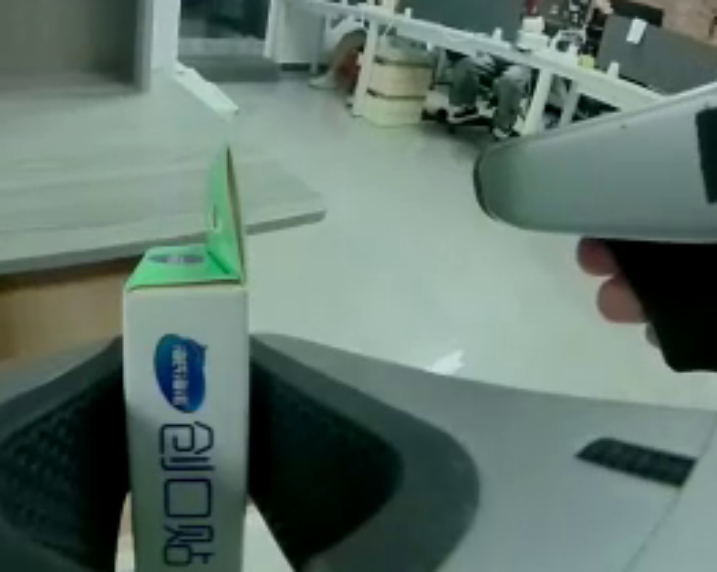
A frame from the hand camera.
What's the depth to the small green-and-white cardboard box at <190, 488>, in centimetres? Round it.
10 cm
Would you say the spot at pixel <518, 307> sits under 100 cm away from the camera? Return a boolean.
False
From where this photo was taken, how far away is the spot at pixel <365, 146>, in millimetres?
2454 mm
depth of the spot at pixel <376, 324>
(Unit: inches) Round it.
54 in
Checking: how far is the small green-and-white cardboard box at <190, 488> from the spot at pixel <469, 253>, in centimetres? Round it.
181 cm
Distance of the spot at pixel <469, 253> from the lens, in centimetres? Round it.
183 cm
